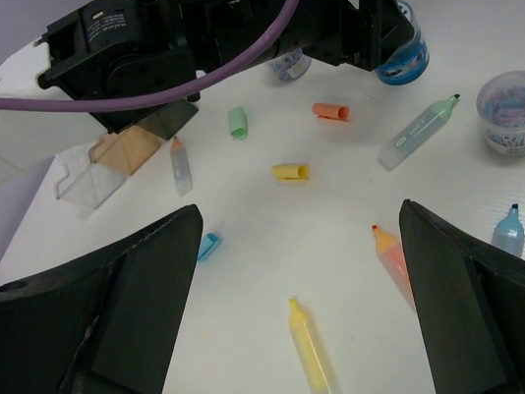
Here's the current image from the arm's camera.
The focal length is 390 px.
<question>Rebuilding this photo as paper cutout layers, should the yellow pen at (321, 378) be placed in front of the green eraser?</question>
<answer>yes</answer>
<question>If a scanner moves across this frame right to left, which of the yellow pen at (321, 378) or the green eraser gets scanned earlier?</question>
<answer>the yellow pen</answer>
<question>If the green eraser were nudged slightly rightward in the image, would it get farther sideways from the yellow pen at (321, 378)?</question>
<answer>no</answer>
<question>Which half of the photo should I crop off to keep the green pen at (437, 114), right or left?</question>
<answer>left</answer>
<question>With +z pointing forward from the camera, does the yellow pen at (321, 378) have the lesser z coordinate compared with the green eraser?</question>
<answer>yes</answer>
